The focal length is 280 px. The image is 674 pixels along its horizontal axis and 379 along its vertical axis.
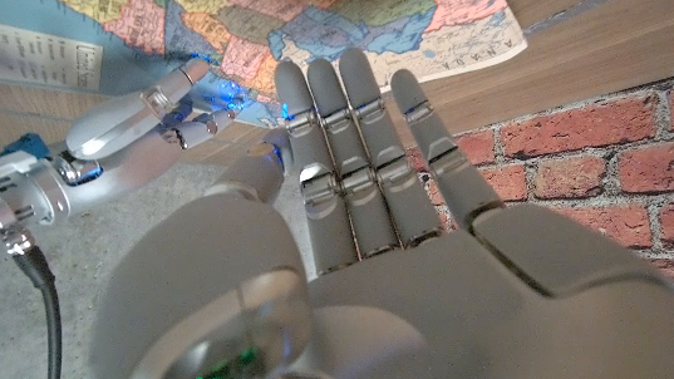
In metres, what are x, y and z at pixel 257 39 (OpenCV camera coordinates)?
(-0.067, -0.117, 0.238)

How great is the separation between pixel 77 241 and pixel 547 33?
810 mm

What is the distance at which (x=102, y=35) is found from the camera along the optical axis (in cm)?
22.3

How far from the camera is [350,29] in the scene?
231mm

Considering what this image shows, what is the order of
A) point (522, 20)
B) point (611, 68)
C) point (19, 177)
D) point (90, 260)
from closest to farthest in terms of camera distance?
point (19, 177) < point (522, 20) < point (611, 68) < point (90, 260)

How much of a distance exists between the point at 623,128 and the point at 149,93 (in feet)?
1.896

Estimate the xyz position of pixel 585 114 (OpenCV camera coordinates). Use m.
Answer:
(0.380, -0.105, 0.418)

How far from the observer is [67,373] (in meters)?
0.534

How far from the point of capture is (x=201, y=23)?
8.47 inches

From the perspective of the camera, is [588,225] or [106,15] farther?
[588,225]

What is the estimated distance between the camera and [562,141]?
438 millimetres

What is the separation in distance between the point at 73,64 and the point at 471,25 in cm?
35.3

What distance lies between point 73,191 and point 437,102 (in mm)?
404

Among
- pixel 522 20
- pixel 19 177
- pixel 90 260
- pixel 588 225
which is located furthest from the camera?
pixel 90 260

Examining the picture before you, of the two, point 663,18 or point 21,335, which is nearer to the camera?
point 663,18

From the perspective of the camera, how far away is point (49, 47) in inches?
9.17

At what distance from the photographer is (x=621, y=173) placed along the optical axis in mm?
388

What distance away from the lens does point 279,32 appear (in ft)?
0.754

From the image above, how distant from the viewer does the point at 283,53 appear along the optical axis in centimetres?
25.7

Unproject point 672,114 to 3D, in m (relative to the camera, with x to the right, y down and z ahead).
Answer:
(0.438, -0.090, 0.356)

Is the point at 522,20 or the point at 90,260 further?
the point at 90,260

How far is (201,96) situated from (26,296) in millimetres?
522

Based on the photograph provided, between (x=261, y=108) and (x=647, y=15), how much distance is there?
0.398 meters
